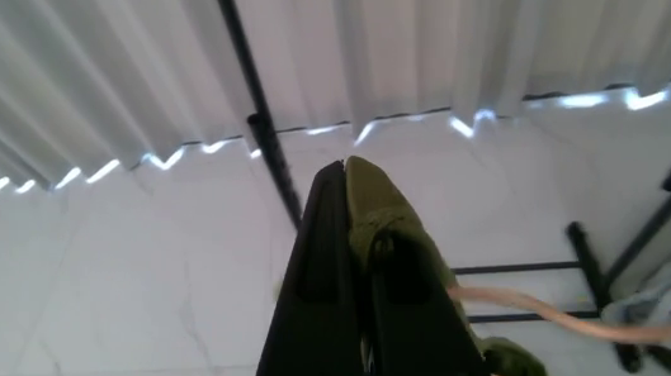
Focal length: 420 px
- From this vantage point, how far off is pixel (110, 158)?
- 1.66 meters
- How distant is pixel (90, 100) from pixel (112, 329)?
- 0.81 meters
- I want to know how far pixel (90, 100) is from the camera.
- 1.43 meters
